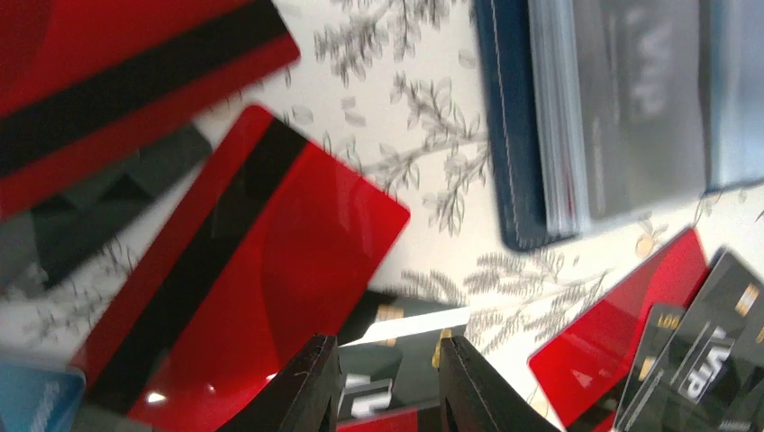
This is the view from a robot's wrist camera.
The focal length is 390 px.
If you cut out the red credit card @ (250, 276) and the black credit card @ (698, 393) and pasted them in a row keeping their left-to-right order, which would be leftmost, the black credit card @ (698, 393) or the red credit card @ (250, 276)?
The red credit card.
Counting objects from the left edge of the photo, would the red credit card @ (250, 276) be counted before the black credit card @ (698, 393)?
Yes.
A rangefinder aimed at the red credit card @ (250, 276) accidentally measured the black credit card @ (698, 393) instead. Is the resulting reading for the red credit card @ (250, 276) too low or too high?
Too high.
